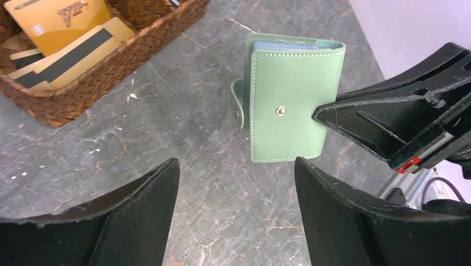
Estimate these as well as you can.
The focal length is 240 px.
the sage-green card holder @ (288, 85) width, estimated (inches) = 3
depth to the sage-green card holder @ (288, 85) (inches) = 7
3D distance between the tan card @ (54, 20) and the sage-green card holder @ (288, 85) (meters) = 0.23
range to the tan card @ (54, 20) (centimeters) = 23
